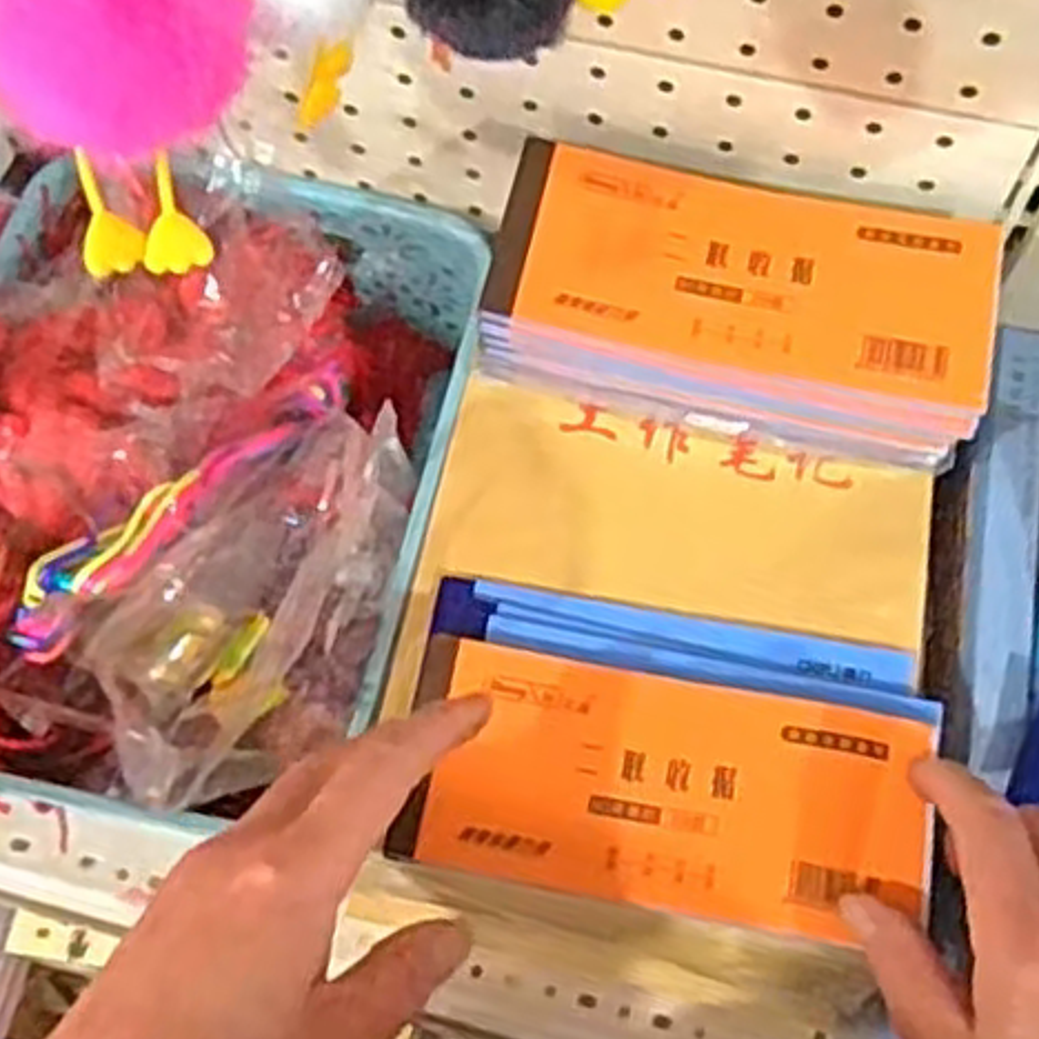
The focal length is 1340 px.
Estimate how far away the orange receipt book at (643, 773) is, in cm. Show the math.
Opposite edges: (430, 779), (931, 854)
Real span: about 16.7 cm
Span in pixels = sqrt((931 - 430)^2 + (854 - 779)^2) = 507 px
Distance from the camera = focal length * real span / span in pixels = 1340 * 16.7 / 507 = 44.1 cm
